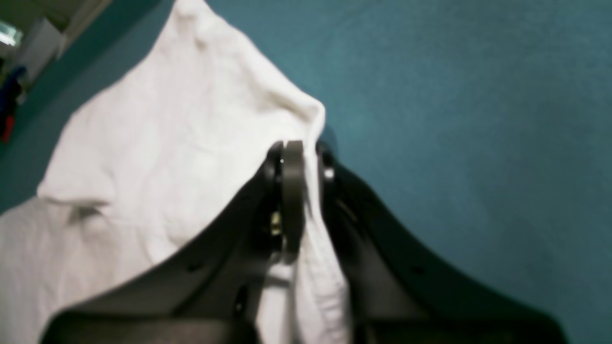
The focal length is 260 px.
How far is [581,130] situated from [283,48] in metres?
0.133

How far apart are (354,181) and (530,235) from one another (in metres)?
0.054

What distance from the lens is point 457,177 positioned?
9.0cm

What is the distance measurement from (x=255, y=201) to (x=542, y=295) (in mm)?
86

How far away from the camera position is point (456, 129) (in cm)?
9.4

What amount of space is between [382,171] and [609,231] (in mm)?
64

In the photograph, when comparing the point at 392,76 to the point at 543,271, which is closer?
the point at 543,271

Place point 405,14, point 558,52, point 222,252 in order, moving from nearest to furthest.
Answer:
point 222,252
point 558,52
point 405,14

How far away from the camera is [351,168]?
0.359ft

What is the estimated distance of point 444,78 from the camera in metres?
0.101

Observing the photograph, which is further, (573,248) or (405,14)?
(405,14)

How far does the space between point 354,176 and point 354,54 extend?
66mm

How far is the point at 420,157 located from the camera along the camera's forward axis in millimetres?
98

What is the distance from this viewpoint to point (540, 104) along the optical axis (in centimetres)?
8.4

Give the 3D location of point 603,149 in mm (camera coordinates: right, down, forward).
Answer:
(85, -7, 74)

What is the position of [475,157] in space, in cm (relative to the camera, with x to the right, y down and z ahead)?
(5.8, -0.5, 8.9)

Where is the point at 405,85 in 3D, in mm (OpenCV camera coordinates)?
(41, -36, 109)

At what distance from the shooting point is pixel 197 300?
0.157 ft

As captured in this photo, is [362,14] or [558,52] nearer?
[558,52]

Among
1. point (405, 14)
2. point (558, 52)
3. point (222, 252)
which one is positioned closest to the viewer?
point (222, 252)

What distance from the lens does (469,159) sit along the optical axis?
90 mm

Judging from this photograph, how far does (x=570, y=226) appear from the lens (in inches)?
2.87
